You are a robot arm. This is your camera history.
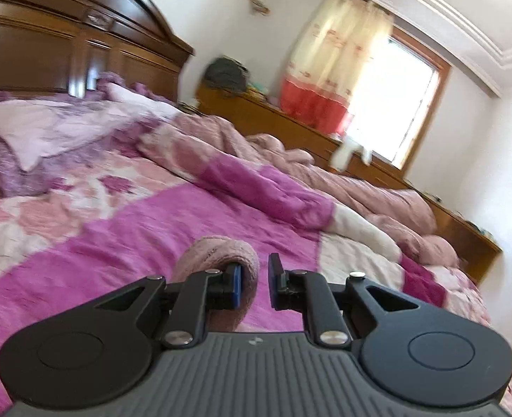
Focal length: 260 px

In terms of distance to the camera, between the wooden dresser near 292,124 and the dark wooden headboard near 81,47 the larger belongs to the wooden dresser.
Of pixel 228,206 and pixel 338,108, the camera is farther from pixel 338,108.
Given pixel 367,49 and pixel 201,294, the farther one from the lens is pixel 367,49.
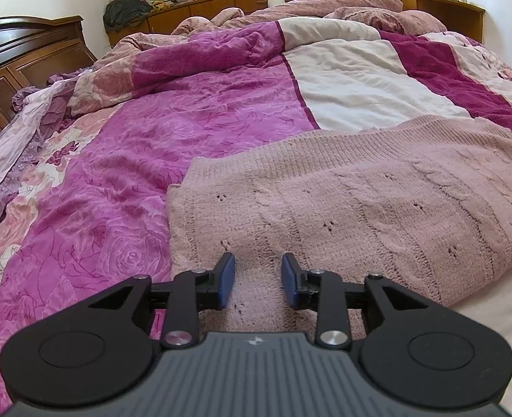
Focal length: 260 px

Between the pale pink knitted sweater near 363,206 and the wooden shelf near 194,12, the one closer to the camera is the pale pink knitted sweater.
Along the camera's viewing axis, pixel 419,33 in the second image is 0.63 m out.
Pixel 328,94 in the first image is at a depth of 2.32 m.
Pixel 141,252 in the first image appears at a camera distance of 0.39 m.
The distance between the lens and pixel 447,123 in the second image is 0.28 m.
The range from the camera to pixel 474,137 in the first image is 2.23 m.
